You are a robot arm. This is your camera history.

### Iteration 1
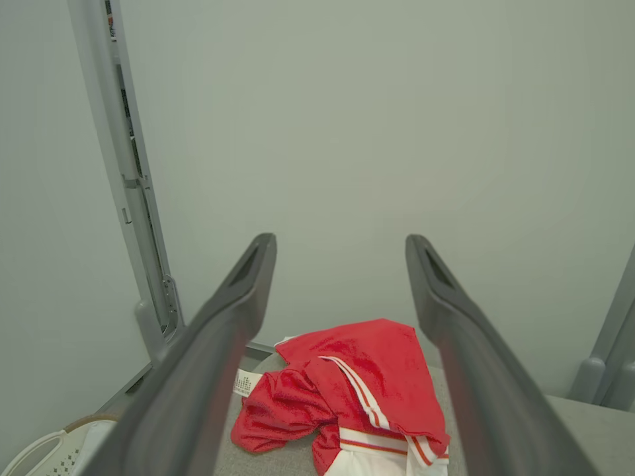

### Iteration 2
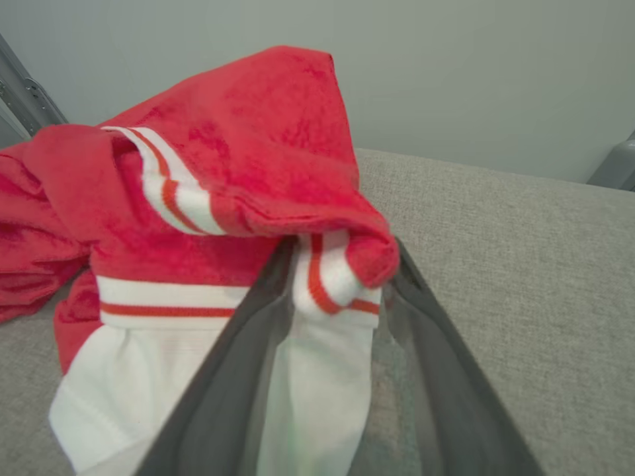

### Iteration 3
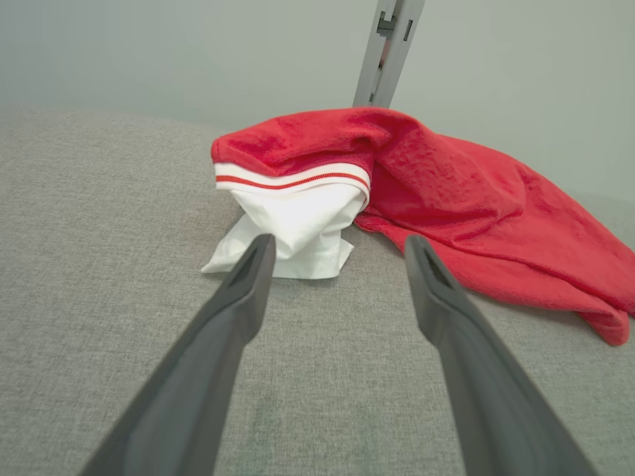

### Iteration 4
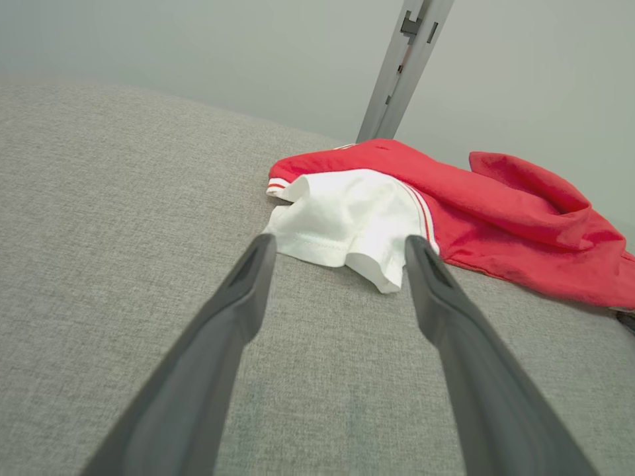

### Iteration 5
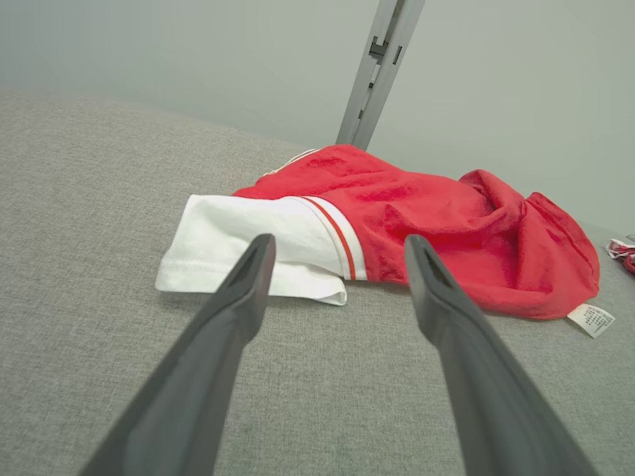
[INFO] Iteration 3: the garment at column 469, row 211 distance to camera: 236 millimetres
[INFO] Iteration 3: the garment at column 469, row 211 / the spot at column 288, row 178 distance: 138 millimetres
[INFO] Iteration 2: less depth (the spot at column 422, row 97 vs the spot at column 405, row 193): The spot at column 405, row 193
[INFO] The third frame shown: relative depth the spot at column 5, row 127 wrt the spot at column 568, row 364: 96 millimetres
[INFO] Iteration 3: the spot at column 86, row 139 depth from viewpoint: 304 millimetres
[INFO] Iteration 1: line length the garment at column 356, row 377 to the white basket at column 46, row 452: 592 millimetres
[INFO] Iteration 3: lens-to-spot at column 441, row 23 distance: 561 millimetres
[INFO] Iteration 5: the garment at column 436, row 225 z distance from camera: 260 millimetres
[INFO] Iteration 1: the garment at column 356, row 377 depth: 341 millimetres
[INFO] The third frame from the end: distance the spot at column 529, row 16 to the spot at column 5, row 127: 805 millimetres
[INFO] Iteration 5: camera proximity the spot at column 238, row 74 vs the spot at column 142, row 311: The spot at column 142, row 311
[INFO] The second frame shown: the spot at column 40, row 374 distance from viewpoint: 129 millimetres
